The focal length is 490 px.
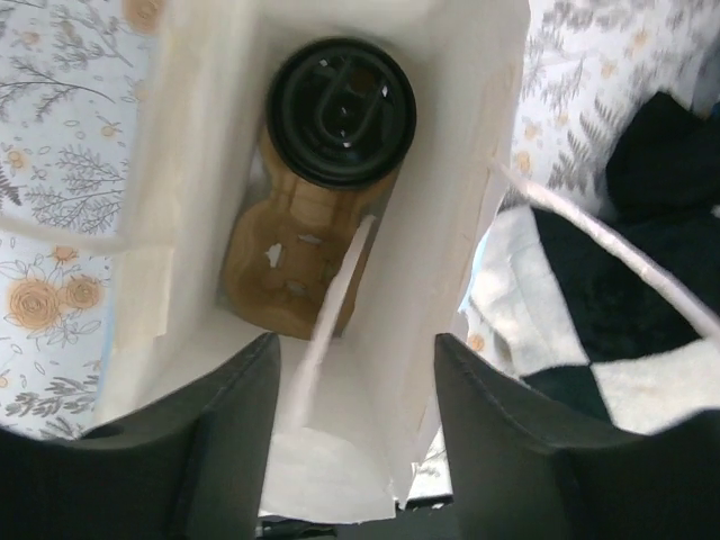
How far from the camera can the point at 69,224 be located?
41.1 cm

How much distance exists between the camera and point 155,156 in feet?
0.60

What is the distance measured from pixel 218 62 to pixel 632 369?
1.100 ft

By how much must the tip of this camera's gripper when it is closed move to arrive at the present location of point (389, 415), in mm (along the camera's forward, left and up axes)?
(82, -14, -49)

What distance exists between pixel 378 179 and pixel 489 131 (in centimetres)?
11.6

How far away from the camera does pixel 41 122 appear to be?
1.303 ft

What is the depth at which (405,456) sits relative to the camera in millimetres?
195

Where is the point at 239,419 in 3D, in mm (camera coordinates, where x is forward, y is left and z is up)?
(93, 23, -29)

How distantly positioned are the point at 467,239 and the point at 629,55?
14.55 inches

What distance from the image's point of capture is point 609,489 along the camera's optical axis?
0.157 ft

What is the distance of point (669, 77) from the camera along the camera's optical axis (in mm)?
438

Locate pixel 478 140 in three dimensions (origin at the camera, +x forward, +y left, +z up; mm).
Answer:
(192, -47, 52)

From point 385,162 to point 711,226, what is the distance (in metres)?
0.27

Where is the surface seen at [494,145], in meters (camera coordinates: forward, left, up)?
(0.176, -0.049, 0.045)

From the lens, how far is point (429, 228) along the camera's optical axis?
9.80 inches

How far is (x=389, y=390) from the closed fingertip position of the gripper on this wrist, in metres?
0.10

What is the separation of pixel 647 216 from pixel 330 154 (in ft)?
0.96

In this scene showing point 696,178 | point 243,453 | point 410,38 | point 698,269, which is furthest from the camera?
point 696,178

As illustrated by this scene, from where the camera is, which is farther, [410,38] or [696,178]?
[696,178]

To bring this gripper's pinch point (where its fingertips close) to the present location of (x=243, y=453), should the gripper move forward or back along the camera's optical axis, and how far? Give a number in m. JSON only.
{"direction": "back", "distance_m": 0.052}

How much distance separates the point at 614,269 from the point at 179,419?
14.17 inches

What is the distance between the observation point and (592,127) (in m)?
0.44

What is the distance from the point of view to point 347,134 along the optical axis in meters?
0.28

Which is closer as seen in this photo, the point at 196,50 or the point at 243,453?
the point at 243,453

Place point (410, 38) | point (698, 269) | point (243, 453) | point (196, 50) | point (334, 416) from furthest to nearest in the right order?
point (698, 269), point (410, 38), point (334, 416), point (196, 50), point (243, 453)

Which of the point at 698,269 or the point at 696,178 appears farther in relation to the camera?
the point at 696,178

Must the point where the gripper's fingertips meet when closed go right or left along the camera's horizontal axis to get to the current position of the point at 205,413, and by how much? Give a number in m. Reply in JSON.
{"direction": "left", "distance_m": 0.026}
